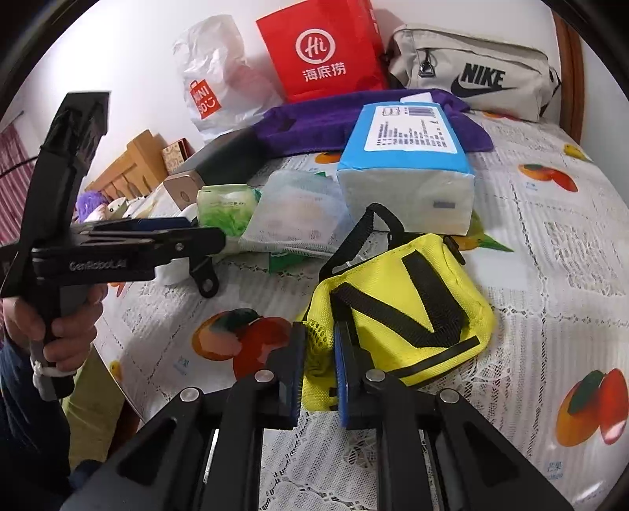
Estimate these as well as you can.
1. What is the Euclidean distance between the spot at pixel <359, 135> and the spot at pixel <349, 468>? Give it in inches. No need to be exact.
9
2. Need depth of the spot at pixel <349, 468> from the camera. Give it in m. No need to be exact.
0.09
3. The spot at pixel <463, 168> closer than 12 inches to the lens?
Yes
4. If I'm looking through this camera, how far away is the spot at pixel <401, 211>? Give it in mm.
156
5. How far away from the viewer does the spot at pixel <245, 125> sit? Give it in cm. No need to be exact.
49
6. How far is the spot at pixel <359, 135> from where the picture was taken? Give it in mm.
170
